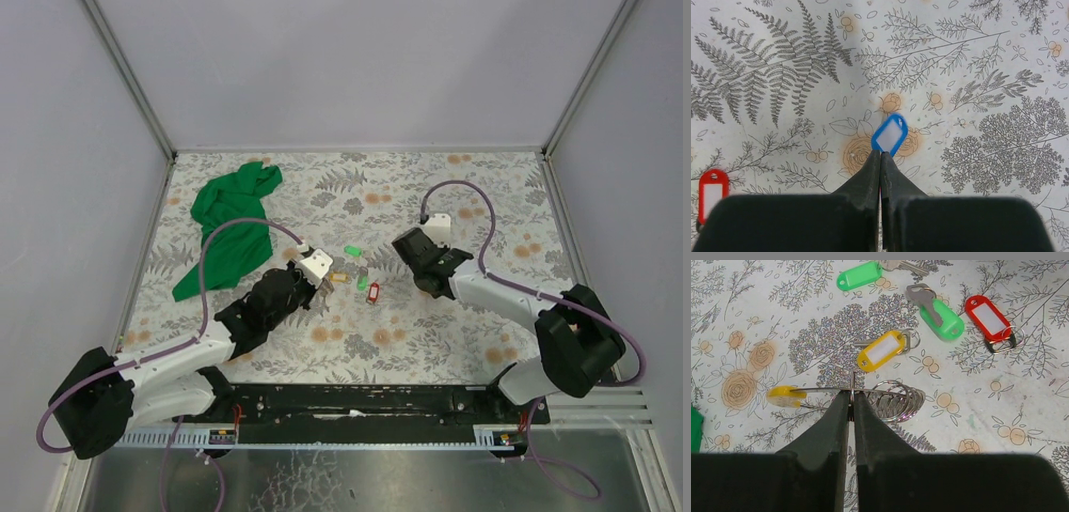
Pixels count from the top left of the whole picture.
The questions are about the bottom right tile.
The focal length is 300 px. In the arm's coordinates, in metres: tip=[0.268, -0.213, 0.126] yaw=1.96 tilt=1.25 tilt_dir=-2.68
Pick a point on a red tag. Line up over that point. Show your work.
Red tag: pixel (987, 316)
Going straight down, the gripper lands at: (881, 429)
Offset right in the picture ≈ 0.096 m
Offset up in the picture ≈ 0.092 m
Picture right, in the arm's axes = (cos(yaw), sin(yaw)) = (cos(1.96), sin(1.96)) = (-0.379, 0.925)
Picture up, in the arm's axes = (-sin(yaw), cos(yaw)) = (-0.925, -0.379)
Move = offset right × picture right + offset up × picture up = 0.096 × (-0.379, 0.925) + 0.092 × (-0.925, -0.379) = (-0.121, 0.054) m
New position = tip + move = (0.268, -0.213) + (-0.121, 0.054) = (0.147, -0.159) m
Length of the move = √((-0.121)² + 0.054²) = 0.133 m
Already lined up (within 0.02 m)? 0.133 ≥ 0.02, so no
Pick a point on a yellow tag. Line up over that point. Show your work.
Yellow tag: pixel (881, 350)
Going straight down, the gripper lands at: (881, 429)
Offset right in the picture ≈ 0.002 m
Offset up in the picture ≈ 0.069 m
Picture right, in the arm's axes = (cos(yaw), sin(yaw)) = (cos(1.96), sin(1.96)) = (-0.379, 0.925)
Picture up, in the arm's axes = (-sin(yaw), cos(yaw)) = (-0.925, -0.379)
Move = offset right × picture right + offset up × picture up = 0.002 × (-0.379, 0.925) + 0.069 × (-0.925, -0.379) = (-0.065, -0.024) m
New position = tip + move = (0.268, -0.213) + (-0.065, -0.024) = (0.203, -0.237) m
Length of the move = √((-0.065)² + (-0.024)²) = 0.069 m
Already lined up (within 0.02 m)? 0.069 ≥ 0.02, so no
